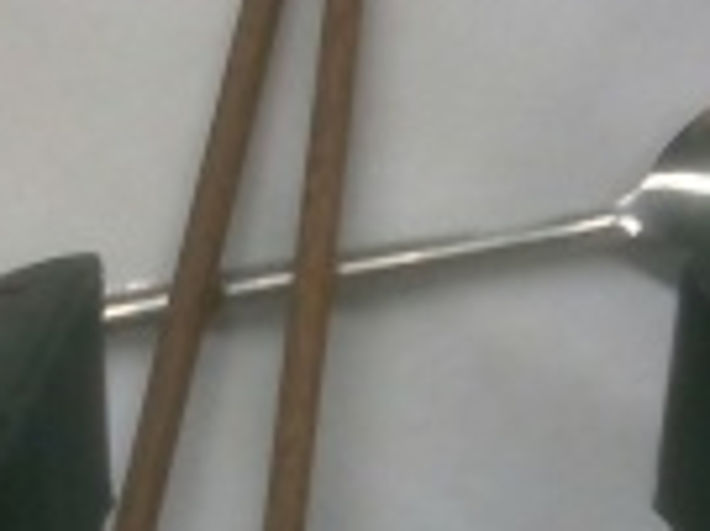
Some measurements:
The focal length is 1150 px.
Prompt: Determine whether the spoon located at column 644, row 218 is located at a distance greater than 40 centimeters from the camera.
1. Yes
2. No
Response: 2

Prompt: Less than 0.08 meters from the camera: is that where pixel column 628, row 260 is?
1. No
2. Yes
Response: 1

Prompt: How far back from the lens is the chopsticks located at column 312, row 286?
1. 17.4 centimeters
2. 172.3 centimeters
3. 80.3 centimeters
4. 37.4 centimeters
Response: 1

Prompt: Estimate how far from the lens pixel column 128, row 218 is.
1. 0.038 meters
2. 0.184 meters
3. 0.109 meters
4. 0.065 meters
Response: 2

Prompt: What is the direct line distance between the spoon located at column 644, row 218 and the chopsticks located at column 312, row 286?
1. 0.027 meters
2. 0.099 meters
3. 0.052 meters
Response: 3

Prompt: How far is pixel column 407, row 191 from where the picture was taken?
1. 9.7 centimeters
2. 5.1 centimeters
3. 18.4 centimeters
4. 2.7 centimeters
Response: 3

